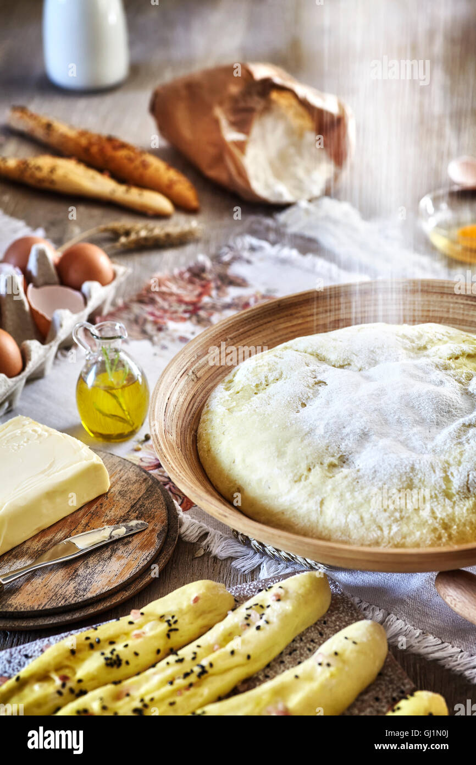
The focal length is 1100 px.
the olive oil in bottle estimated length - 0.08 m
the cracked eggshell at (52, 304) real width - 0.04 m
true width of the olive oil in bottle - 0.05 m
